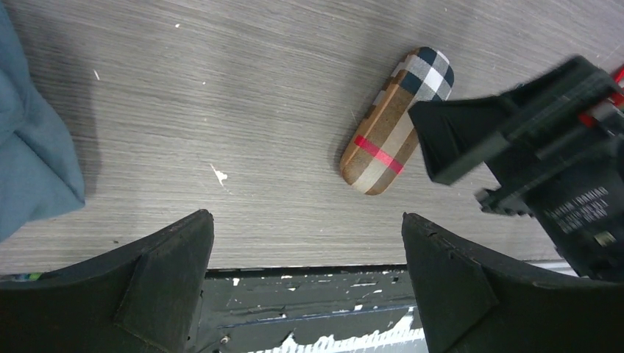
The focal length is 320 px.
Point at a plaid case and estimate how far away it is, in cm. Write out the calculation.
Location: (384, 141)
Endpoints: (355, 187), (440, 52)
Apparent size = √((440 − 355)² + (187 − 52)²) = 160 px
Real size ≈ 15.5 cm
Distance from the camera = focal length × real size / apparent size = 320 × 15.5 / 160 = 31.0 cm
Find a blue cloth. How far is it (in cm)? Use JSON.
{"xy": [42, 183], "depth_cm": 20.3}
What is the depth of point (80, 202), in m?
0.237
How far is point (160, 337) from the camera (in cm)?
9.6
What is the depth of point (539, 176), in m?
0.186
